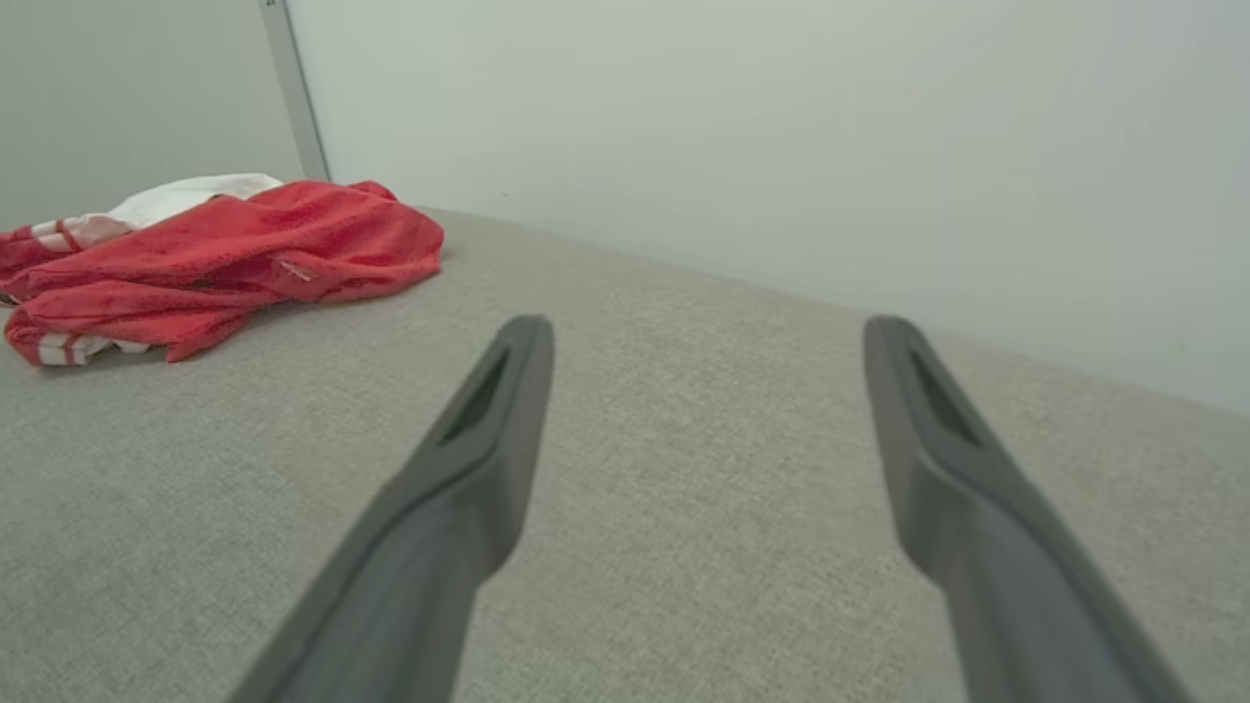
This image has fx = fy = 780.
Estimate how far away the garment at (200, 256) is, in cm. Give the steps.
Actual span: about 7.7 cm
Endpoints: (192, 209), (215, 345)
Apparent span = sqrt((215 - 192)^2 + (345 - 209)^2) = 138 px
Distance from the camera = focal length * actual span / apparent span = 780 * 7.7 / 138 = 43.5 cm
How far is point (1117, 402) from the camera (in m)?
0.356
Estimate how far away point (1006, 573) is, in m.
0.069
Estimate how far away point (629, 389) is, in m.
0.356
